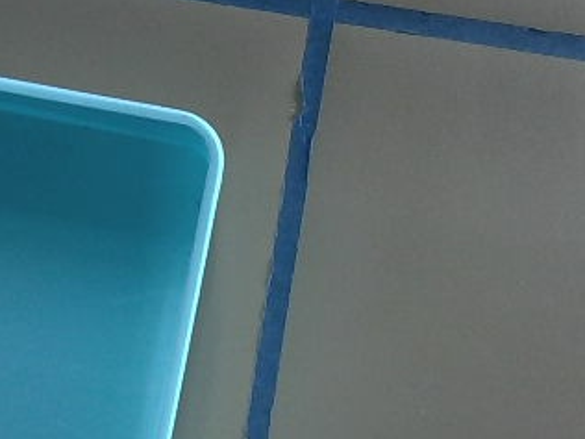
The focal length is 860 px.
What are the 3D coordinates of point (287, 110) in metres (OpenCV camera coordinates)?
(-0.002, -0.046, 0.356)

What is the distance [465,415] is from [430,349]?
0.03m

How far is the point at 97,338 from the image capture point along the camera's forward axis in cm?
36.1

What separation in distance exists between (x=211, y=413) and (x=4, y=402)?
0.286 feet

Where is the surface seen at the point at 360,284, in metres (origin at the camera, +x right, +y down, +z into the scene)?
(0.028, 0.027, 0.361)

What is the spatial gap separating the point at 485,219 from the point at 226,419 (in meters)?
0.14

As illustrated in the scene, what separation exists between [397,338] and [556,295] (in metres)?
0.07

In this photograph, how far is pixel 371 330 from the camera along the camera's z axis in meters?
0.36

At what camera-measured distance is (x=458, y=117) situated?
14.03 inches

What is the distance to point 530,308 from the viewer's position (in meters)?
0.36

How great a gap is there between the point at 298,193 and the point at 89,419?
5.11 inches

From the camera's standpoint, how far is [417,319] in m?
0.36

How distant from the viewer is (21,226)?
0.36 m

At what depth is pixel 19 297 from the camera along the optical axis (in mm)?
360

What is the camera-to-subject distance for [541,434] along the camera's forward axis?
36.6 centimetres

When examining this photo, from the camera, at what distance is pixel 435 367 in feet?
1.19

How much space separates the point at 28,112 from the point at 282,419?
167mm

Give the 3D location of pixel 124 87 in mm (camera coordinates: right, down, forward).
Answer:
(-70, -55, 355)
